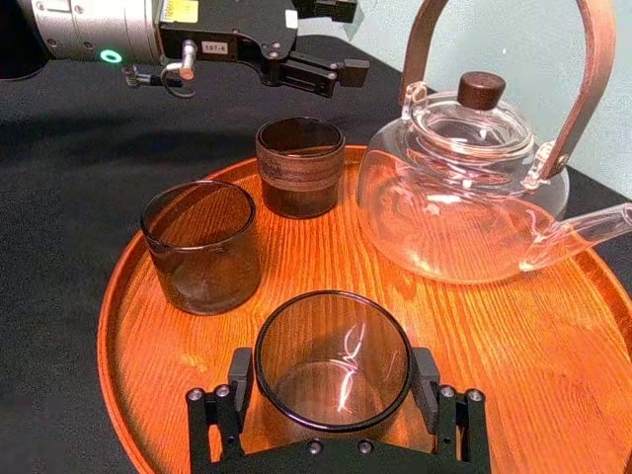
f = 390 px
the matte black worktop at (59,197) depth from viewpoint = 0.339 metres
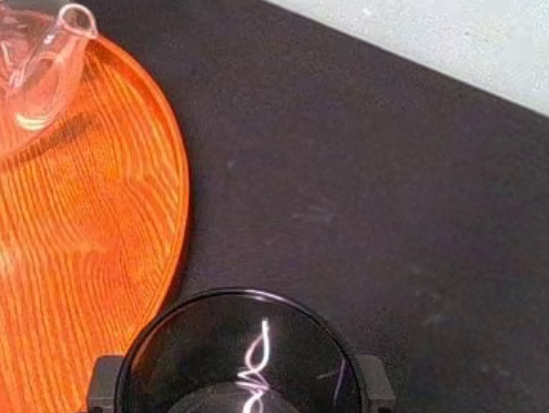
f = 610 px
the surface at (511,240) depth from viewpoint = 0.274 metres
